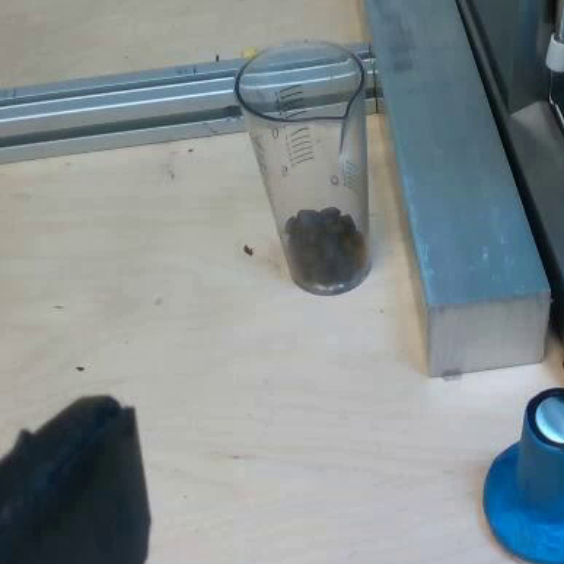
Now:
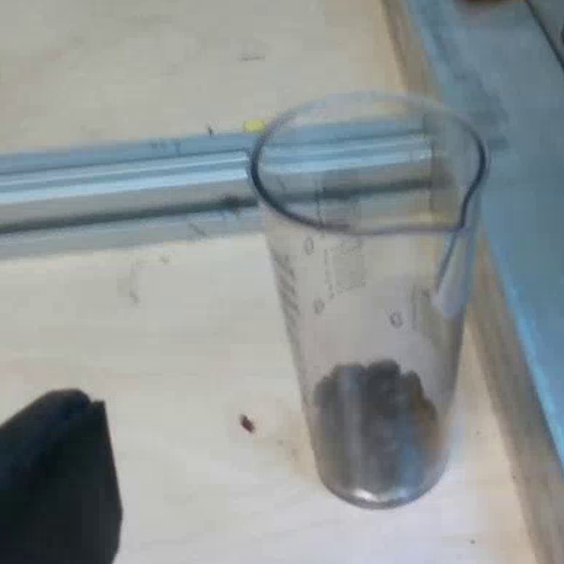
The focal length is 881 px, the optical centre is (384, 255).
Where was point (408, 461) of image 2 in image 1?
[341, 263]
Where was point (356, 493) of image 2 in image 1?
[314, 286]
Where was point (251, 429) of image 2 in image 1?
[250, 253]
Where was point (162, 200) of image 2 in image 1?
[185, 109]
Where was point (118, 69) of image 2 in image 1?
[147, 10]
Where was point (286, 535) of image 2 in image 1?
[271, 310]
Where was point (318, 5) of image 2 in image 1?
out of view
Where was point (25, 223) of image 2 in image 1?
[95, 127]
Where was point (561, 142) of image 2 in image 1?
[448, 63]
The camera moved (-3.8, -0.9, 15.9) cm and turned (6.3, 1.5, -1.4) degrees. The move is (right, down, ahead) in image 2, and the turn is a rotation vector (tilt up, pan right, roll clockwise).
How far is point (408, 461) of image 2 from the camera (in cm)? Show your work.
Match in image 1: (341, 263)
Lens distortion: small
Corrected for the turn = (341, 263) rotated by (-6.3, -1.5, 1.4) degrees = (316, 359)
Shift in y = 359 - 461 = -102 px
Pixels from centre = 359 - 255 = 104 px
Depth = (focal length * move down - pixels from centre * move ahead) / shift = (881 * (-0.9) - 104 * 15.9) / (-102) = (-792.9 - 1653.6) / (-102) = -2446.5 / (-102) = 24.0 cm
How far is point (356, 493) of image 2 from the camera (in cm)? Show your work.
Match in image 1: (314, 286)
Lens distortion: small
Corrected for the turn = (314, 286) rotated by (-6.3, -1.5, 1.4) degrees = (288, 382)
Shift in y = 382 - 493 = -111 px
Pixels from centre = 382 - 255 = 127 px
Depth = (focal length * move down - pixels from centre * move ahead) / shift = (881 * (-0.9) - 127 * 15.9) / (-111) = (-792.9 - 2019.3) / (-111) = -2812.2 / (-111) = 25.3 cm
